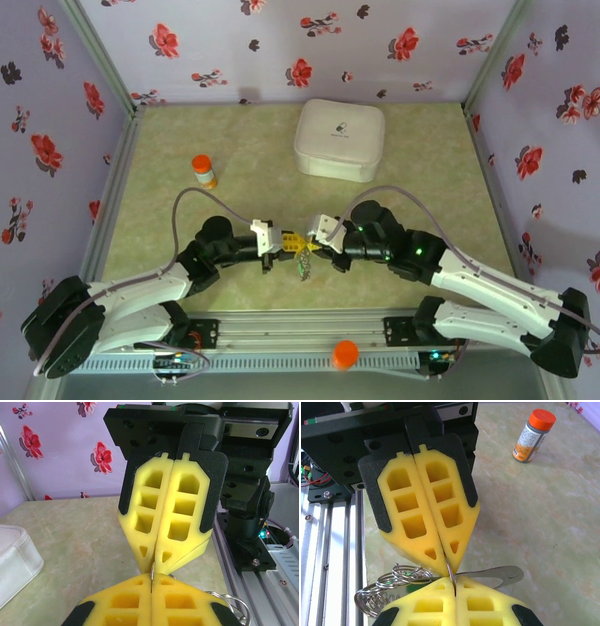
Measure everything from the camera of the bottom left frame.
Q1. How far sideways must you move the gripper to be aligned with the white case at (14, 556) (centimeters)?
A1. Left 25.2 centimetres

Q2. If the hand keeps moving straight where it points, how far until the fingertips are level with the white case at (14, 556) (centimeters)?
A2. 17.9 centimetres

